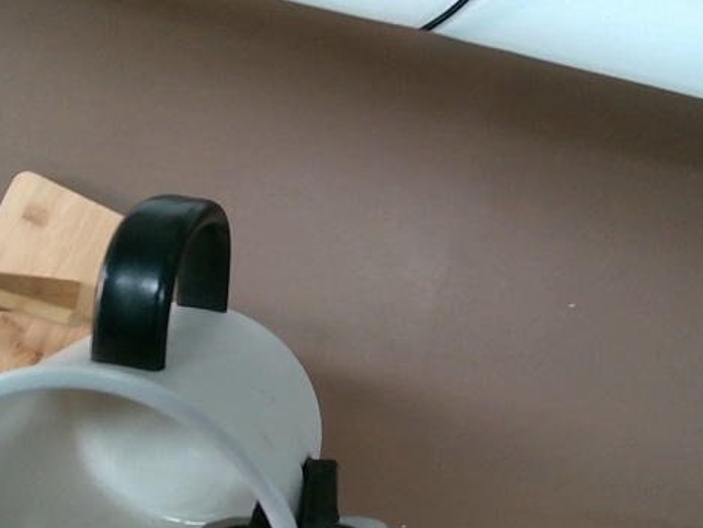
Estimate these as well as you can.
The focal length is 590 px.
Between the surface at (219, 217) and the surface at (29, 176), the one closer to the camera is the surface at (219, 217).
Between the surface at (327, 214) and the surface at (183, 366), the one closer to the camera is the surface at (183, 366).
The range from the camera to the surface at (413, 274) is 48.2 centimetres.
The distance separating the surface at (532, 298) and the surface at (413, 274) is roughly 9.9 centimetres.
